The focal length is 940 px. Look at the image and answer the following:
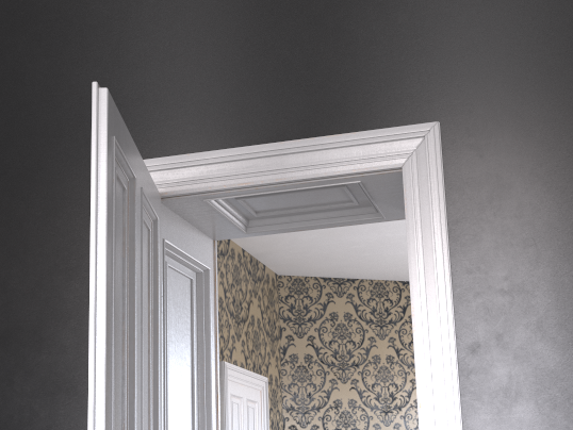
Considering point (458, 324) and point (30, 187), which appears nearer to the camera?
point (458, 324)

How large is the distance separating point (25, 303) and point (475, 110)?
2045 millimetres

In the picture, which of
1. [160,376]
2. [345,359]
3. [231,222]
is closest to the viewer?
[160,376]

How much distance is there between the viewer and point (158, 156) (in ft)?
13.5

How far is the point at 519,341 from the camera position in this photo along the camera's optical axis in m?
3.45

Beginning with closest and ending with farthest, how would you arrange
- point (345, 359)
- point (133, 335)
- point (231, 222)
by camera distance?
point (133, 335)
point (231, 222)
point (345, 359)

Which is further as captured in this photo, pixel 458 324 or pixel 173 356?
pixel 173 356

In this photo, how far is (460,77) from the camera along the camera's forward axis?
382 centimetres

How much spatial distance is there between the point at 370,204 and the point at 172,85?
3.36 feet

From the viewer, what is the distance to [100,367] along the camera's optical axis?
110 inches

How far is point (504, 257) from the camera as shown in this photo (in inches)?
140

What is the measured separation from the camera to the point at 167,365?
4.06 meters

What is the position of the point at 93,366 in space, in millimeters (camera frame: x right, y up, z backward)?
(-557, -441, -2773)

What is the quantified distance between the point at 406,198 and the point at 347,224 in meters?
0.79

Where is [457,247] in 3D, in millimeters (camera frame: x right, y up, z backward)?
(662, -124, -3624)

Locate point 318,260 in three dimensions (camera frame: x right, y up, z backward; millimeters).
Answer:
(384, -534, -11137)

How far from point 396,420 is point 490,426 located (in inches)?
334

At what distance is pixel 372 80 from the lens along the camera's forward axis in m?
3.93

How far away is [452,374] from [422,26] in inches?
57.1

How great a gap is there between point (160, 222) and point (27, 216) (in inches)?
25.1

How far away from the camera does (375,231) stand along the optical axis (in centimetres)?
1006

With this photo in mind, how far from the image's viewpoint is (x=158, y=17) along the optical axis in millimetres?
4310

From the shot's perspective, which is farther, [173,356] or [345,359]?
[345,359]
